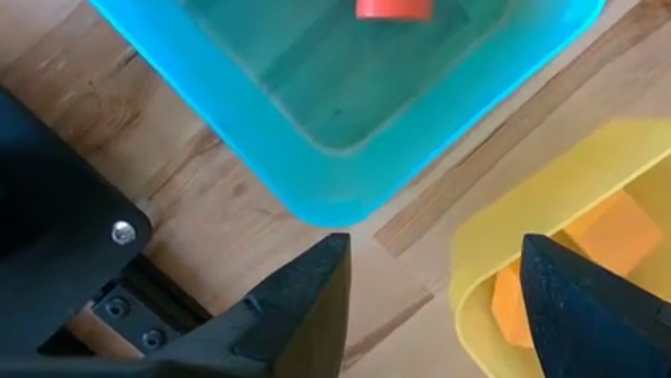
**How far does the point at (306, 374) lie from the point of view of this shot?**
Around 7.1 centimeters.

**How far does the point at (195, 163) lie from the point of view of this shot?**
Around 23.9 centimeters.

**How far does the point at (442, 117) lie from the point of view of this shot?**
Around 18.6 centimeters.

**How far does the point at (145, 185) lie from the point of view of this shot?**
Around 24.2 centimeters.

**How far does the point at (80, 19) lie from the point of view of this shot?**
Around 22.4 centimeters.

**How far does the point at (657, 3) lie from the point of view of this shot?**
Around 21.0 centimeters.

